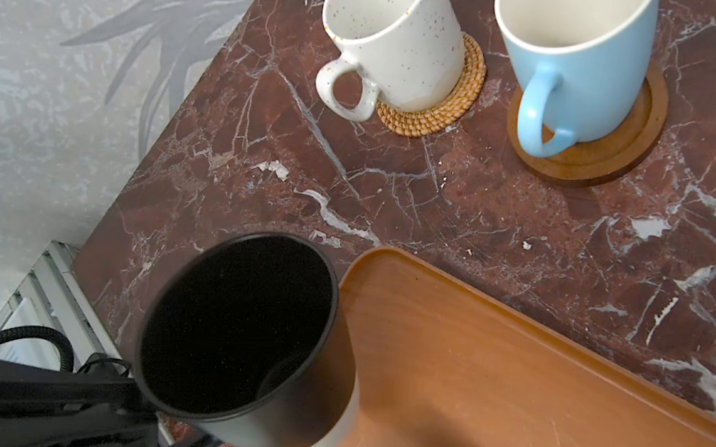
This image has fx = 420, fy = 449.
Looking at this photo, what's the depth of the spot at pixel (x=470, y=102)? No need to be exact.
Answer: Relative to the camera, the spot at pixel (x=470, y=102) sits at a depth of 351 millimetres.
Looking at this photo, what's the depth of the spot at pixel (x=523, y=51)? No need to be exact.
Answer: Relative to the camera, the spot at pixel (x=523, y=51) sits at a depth of 216 millimetres.
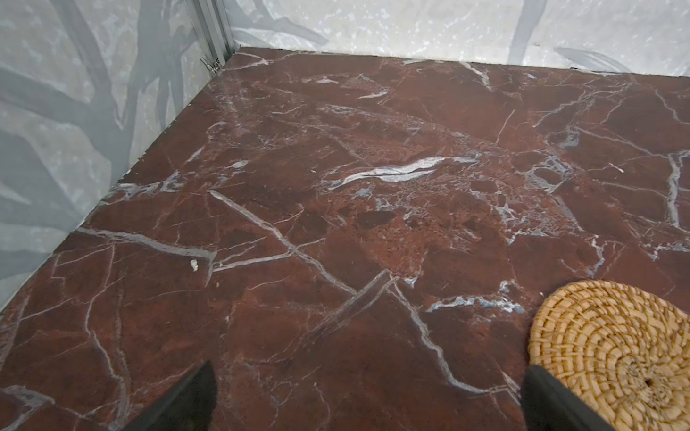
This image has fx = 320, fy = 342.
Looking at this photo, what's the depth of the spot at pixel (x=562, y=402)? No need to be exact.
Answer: Relative to the camera, the spot at pixel (x=562, y=402) sits at a depth of 74 millimetres.
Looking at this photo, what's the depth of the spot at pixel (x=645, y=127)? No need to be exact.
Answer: Relative to the camera, the spot at pixel (x=645, y=127) sits at a depth of 269 millimetres.
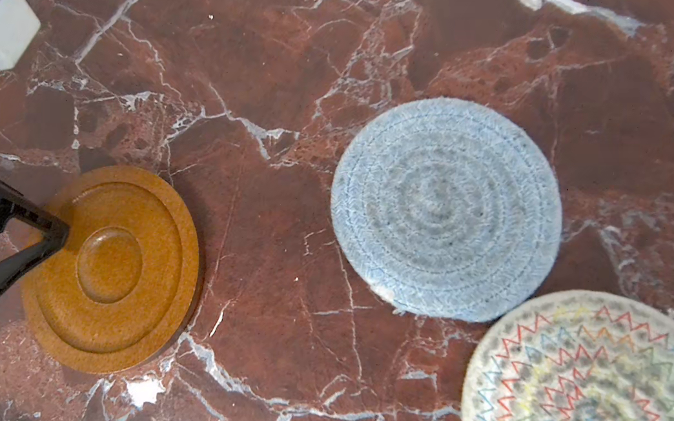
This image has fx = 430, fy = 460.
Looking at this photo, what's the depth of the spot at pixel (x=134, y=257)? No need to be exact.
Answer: Relative to the camera, the spot at pixel (x=134, y=257) sits at a depth of 228 millimetres.
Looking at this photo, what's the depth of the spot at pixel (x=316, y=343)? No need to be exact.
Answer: Relative to the camera, the spot at pixel (x=316, y=343) sits at a depth of 222 millimetres.
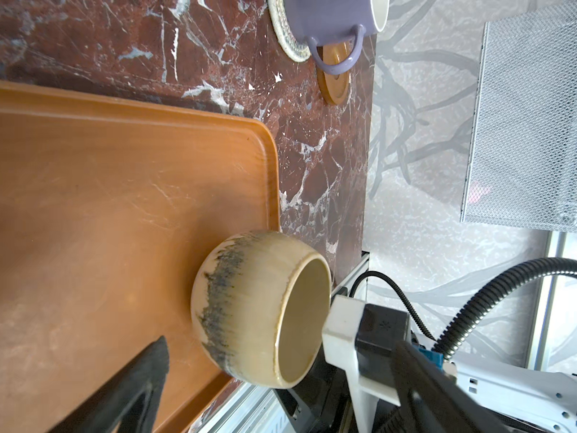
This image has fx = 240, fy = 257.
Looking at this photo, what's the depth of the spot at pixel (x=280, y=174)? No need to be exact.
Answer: Relative to the camera, the spot at pixel (x=280, y=174) sits at a depth of 291 millimetres.
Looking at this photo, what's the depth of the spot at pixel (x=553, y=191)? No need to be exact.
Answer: Relative to the camera, the spot at pixel (x=553, y=191) sits at a depth of 488 millimetres.
